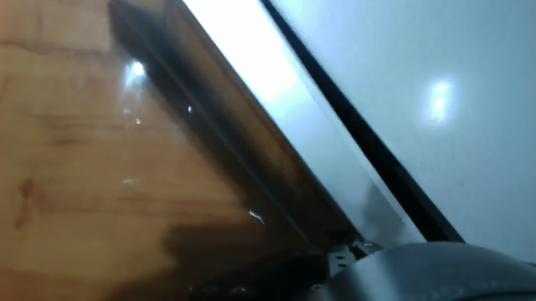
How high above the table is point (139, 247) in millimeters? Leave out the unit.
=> 0
